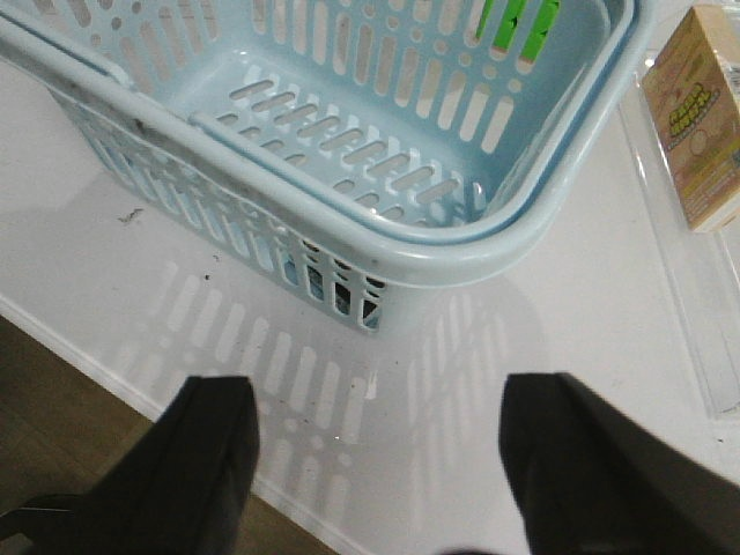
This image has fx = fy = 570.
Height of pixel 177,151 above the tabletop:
175 mm.
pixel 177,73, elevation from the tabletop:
26 mm.
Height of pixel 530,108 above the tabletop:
88 mm.
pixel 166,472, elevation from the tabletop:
272 mm.
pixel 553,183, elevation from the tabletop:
184 mm.
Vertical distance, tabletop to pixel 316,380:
0 mm.
